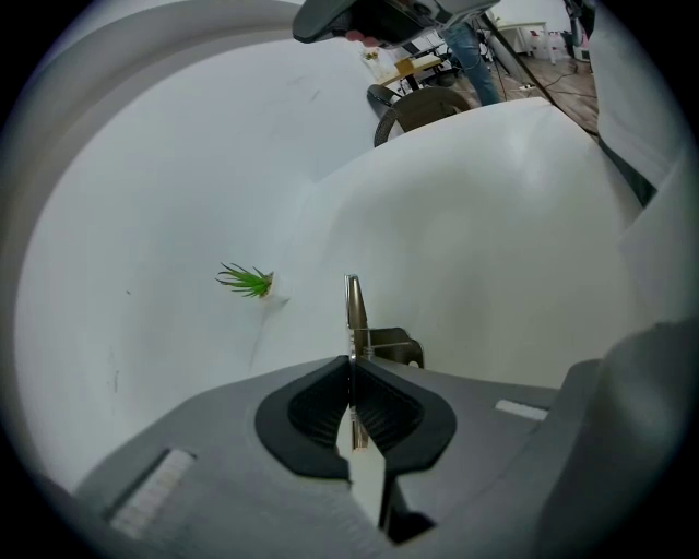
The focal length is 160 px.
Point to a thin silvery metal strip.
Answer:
[354,310]

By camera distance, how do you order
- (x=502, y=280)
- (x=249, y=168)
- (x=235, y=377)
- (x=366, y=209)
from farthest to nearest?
(x=249, y=168) → (x=235, y=377) → (x=366, y=209) → (x=502, y=280)

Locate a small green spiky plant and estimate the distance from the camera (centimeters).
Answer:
(246, 283), 26.2 centimeters

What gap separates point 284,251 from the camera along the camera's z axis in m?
0.403

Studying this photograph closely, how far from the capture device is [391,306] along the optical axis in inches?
6.68

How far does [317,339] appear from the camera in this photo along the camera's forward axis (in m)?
0.220

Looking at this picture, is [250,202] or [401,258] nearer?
[401,258]

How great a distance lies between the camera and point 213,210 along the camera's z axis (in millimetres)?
274

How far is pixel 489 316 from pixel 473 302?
0.058 feet

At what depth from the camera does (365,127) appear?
752 millimetres

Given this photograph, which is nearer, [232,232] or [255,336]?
[232,232]

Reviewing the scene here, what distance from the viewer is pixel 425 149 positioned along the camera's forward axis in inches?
8.78

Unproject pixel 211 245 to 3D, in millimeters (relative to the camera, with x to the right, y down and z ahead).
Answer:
(-282, -66, 273)

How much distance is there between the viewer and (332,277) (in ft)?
0.811

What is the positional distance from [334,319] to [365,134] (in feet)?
3.291

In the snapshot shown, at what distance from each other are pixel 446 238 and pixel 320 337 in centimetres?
19.8

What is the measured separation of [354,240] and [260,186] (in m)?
0.306

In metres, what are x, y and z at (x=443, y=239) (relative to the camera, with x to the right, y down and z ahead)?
(0.098, -0.040, 0.158)

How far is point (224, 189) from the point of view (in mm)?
287
